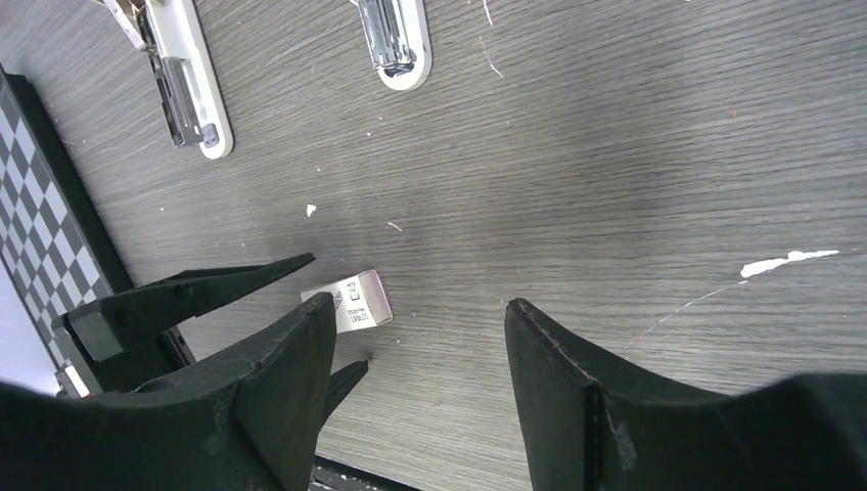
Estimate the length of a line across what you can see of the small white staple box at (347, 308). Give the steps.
Real size ≈ 2.9 cm
Opposite edges: (339, 282), (354, 329)
Apparent size = √((354 − 339)² + (329 − 282)²) = 49 px
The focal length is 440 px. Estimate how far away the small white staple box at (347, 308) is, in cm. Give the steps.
Depth = focal length × real size / apparent size = 440 × 2.9 / 49 = 26.0 cm
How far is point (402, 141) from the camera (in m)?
0.223
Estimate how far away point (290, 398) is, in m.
0.099
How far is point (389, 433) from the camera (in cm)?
29.0
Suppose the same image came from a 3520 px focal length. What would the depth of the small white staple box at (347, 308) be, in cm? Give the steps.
Depth = focal length × real size / apparent size = 3520 × 2.9 / 49 = 208.3 cm
